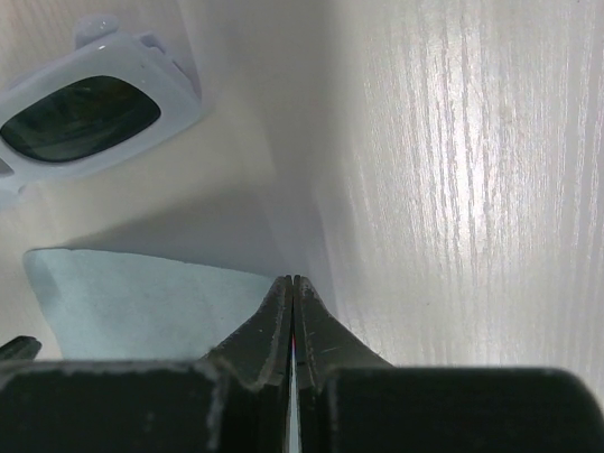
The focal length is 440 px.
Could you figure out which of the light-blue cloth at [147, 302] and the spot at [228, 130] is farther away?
The light-blue cloth at [147, 302].
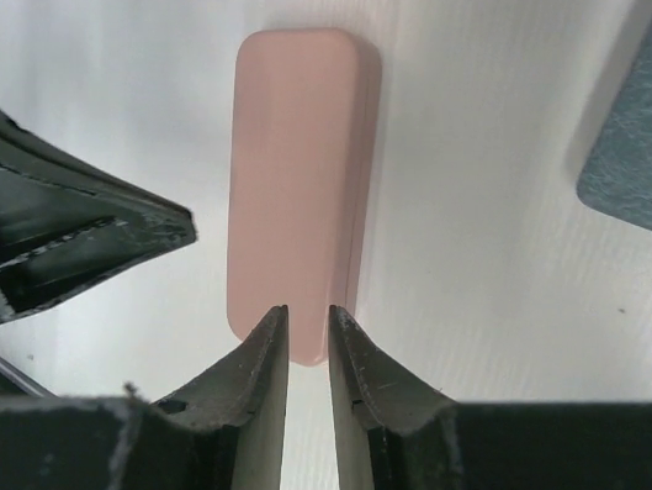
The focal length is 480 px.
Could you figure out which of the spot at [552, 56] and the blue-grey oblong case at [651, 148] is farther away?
The spot at [552, 56].
